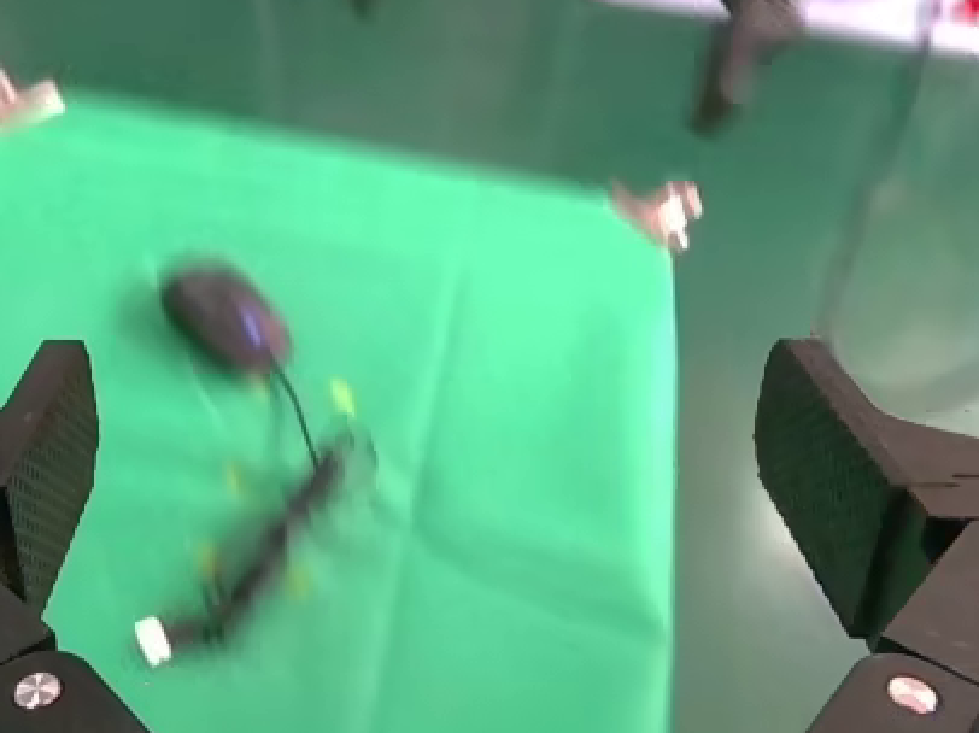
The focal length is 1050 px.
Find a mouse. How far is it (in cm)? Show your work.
Pixel: (213, 302)
Opposite edges: (179, 269), (278, 368)
Span in the image = √((278 − 179)² + (368 − 269)²) = 140 px
Actual span ≈ 9.2 cm
Depth = focal length × actual span ÷ span in the image = 1050 × 9.2 ÷ 140 = 69.0 cm
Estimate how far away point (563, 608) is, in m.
0.57
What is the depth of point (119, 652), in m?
0.53
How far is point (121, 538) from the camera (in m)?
0.57
